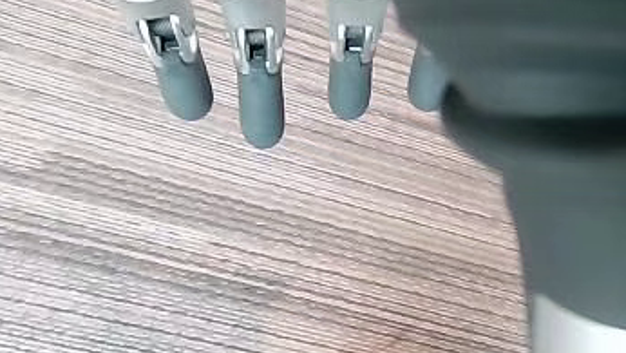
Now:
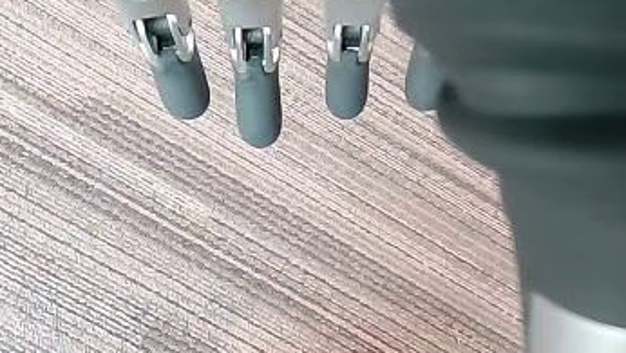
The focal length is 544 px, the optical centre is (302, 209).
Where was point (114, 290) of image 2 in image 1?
[135, 344]
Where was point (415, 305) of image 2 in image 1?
[434, 271]
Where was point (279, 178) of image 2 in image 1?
[269, 182]
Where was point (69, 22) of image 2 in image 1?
[2, 78]
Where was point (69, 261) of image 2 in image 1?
[80, 328]
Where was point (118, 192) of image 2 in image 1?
[108, 244]
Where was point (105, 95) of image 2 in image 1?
[63, 145]
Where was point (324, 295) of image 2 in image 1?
[343, 288]
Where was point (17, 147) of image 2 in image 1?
out of view
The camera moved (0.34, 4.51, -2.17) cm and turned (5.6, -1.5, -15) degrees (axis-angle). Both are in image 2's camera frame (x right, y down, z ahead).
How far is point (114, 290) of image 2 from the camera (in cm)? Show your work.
Same point in image 1: (135, 344)
Lens distortion: small
Without the rotation = (135, 344) rotated by (-5.6, 1.5, 15) degrees = (110, 352)
Shift in y = 352 - 290 = 62 px
Pixels from centre = 352 - 209 = 143 px
Depth = (focal length * move down - pixels from centre * move ahead) / shift = (544 * 4.51 - 143 * (-2.17)) / 62 = (2453.44 - (-310.31)) / 62 = 2763.75 / 62 = 44.6 cm
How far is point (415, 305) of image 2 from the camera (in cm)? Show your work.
Same point in image 1: (434, 271)
Lens distortion: small
Without the rotation = (434, 271) rotated by (-5.6, 1.5, 15) degrees = (424, 361)
Shift in y = 361 - 305 = 56 px
Pixels from centre = 361 - 209 = 152 px
Depth = (focal length * move down - pixels from centre * move ahead) / shift = (544 * 4.51 - 152 * (-2.17)) / 56 = (2453.44 - (-329.84)) / 56 = 2783.28 / 56 = 49.7 cm
